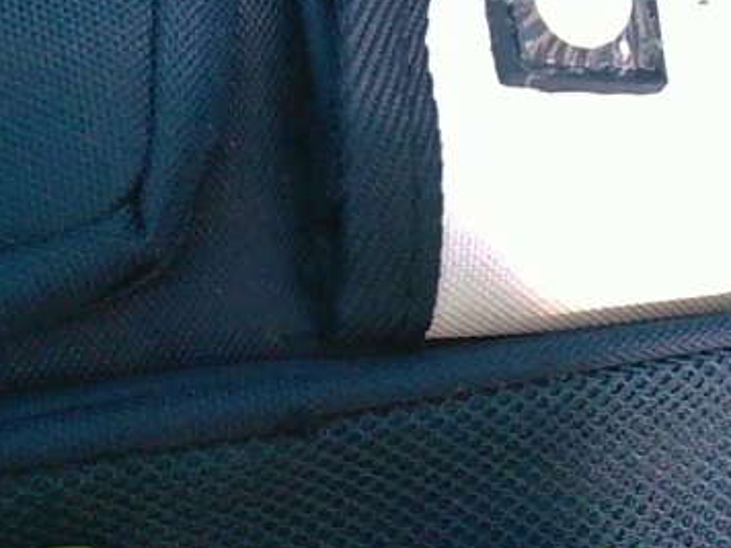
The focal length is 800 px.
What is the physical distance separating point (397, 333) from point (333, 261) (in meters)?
0.011

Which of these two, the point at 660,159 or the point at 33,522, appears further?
the point at 660,159

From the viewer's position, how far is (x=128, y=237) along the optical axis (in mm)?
86

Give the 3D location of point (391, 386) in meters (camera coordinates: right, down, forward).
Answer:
(0.003, 0.013, 0.093)

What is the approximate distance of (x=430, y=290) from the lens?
0.311 ft

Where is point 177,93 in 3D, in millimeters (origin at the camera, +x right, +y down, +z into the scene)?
(-21, -20, 89)

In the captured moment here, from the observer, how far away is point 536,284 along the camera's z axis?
0.323ft

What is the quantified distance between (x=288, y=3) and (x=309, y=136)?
16mm

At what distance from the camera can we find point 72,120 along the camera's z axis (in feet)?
0.280

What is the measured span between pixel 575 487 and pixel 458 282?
1.15 inches

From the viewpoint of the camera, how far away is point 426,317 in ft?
0.313

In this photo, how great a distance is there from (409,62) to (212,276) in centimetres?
3.4

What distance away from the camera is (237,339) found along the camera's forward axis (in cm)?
9.3

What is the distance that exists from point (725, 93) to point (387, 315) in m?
0.057

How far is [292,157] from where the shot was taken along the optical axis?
0.317ft

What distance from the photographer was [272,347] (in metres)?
0.094

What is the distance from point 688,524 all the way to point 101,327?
7.7cm

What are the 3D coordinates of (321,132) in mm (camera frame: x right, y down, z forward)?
(-5, -17, 94)

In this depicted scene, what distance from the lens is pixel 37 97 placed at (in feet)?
0.279
